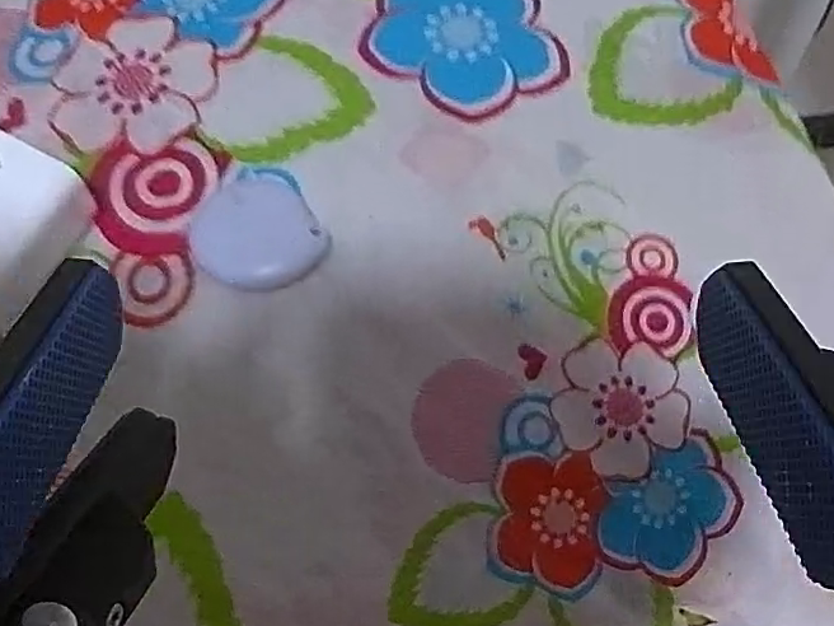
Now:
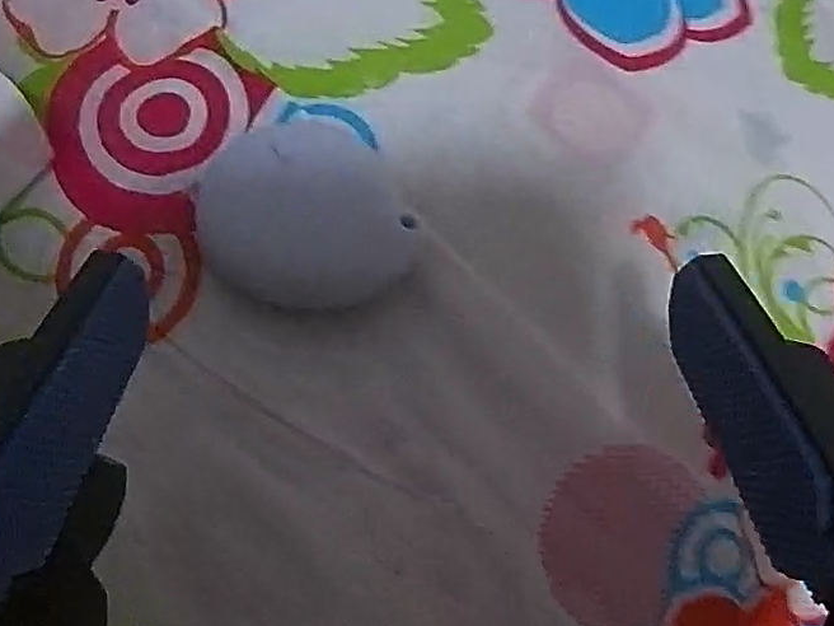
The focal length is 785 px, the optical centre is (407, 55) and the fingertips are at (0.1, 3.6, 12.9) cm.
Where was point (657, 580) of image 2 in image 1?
[491, 445]
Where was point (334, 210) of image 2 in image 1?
[275, 231]
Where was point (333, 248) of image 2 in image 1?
[273, 252]
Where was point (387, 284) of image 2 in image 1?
[308, 271]
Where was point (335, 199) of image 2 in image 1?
[275, 225]
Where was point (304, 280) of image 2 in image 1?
[257, 273]
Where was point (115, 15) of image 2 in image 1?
[125, 122]
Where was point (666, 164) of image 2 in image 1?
[497, 183]
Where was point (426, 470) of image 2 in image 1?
[340, 384]
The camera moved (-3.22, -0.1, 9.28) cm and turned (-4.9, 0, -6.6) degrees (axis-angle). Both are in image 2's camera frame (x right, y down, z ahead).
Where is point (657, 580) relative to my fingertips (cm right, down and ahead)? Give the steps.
Match in image 1: (491, 445)
Lens distortion: too large to triangulate
Estimated depth ≈ 11.1 cm
Right of the camera ≈ 4.4 cm
Down from the camera ≈ 9.3 cm
Offset = (right, down, depth) - fingertips = (4.4, 9.3, 11.1) - (0.1, 3.6, 12.9) = (4.3, 5.7, -1.8) cm
Between the fingers? no
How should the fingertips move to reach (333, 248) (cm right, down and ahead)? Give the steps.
Match in image 1: (273, 252)
Lens distortion: small
Corrected for the turn = (273, 252) rotated by (4.9, 0, 6.6) degrees = (258, 166)
Disparity in y = 166 - 248 = -82 px
Pixels from centre = 166 - 55 = 111 px
Depth = (focal length · move down - pixels from centre · move ahead) / disparity = (785 · (-0.1) - 111 · 9.28) / (-82) = (-78.5 - 1030.08) / (-82) = -1108.58 / (-82) = 13.5 cm
Right of the camera = (x - centre x) · depth / focal length = (333 - 407) · 13.5 / 785 = -1.3 cm
Down from the camera = (y - centre y) · depth / focal length = (248 - 55) · 13.5 / 785 = 3.3 cm
Offset = (right, down, depth) - fingertips = (-1.3, 3.3, 13.5) - (0.1, 3.6, 12.9) = (-1.4, -0.3, 0.6) cm
Between the fingers? maybe
